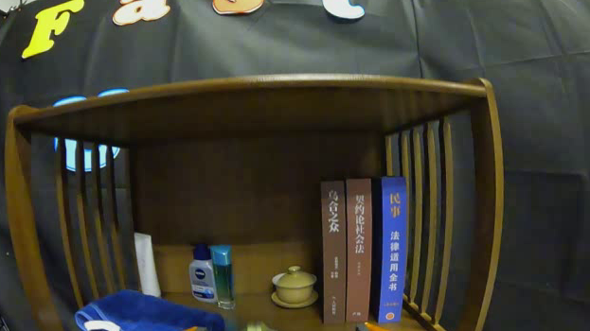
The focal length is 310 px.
Prompt: Straight-line distance, the surface at (375, 298) to the wooden cabinet at (255, 229)?
Response: As the crow flies, the surface at (375, 298) to the wooden cabinet at (255, 229) is 28.2 cm.

Prompt: What is the depth value of the surface at (375, 298)?
Response: Seen from the camera, the surface at (375, 298) lies at a depth of 43.8 cm.

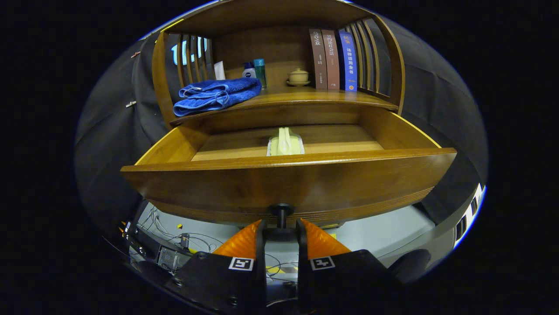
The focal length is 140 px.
Prompt: Straight-line distance, the wooden drawer at (288, 183) to the surface at (291, 109)?
Response: As the crow flies, the wooden drawer at (288, 183) to the surface at (291, 109) is 30.0 cm.

Prompt: What is the depth value of the dark knob at (281, 213)?
Response: Seen from the camera, the dark knob at (281, 213) lies at a depth of 12.6 cm.

